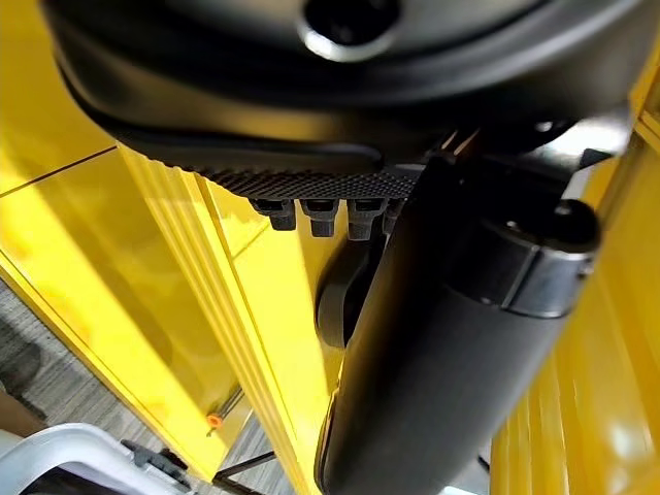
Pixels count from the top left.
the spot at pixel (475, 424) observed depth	0.071 m.
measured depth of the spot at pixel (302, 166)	0.069 m.
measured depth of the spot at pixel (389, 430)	0.078 m.
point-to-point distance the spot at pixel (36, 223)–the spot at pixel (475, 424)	0.633 m.
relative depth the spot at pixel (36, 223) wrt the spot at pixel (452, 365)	0.397 m.
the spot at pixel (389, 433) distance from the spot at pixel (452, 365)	0.027 m.
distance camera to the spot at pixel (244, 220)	0.260 m.
